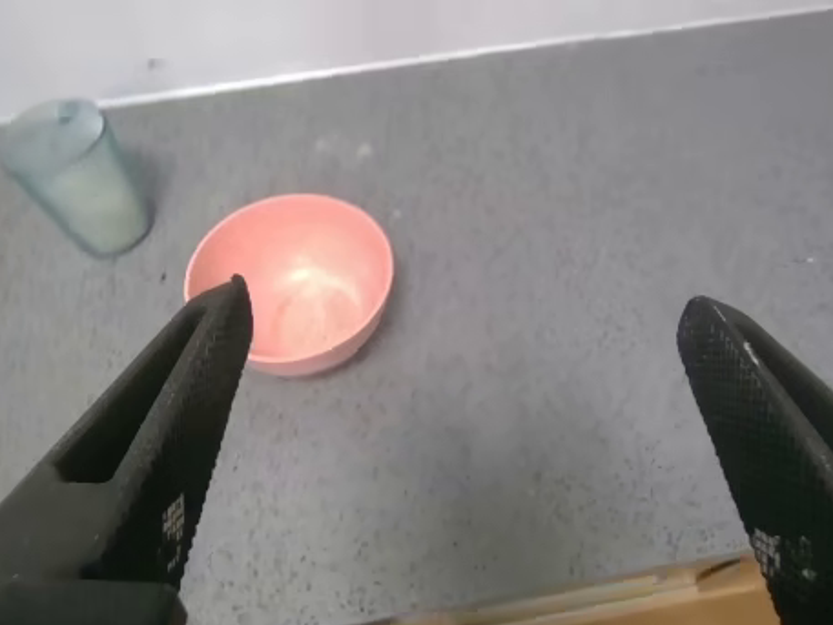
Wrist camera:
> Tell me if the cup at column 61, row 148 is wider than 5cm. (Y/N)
Y
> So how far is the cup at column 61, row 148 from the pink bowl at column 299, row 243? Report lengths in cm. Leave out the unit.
20.8
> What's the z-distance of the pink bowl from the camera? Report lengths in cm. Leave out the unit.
47.8
